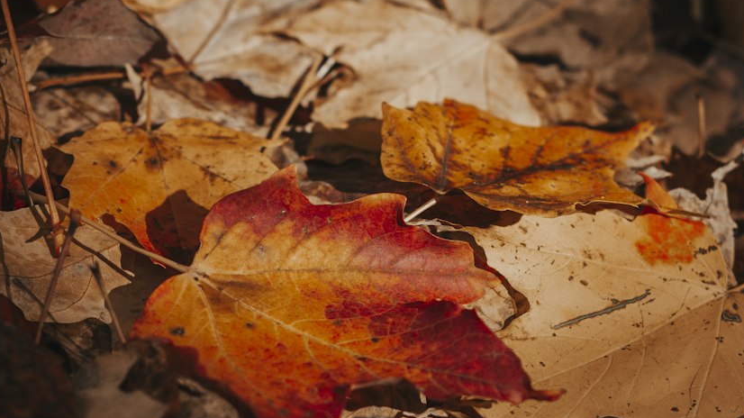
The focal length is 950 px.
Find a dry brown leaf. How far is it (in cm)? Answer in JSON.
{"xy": [409, 59], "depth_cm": 27.0}
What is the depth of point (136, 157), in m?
0.23
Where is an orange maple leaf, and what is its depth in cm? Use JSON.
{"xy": [329, 313], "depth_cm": 20.4}
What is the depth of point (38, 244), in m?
0.21
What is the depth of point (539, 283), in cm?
21.8
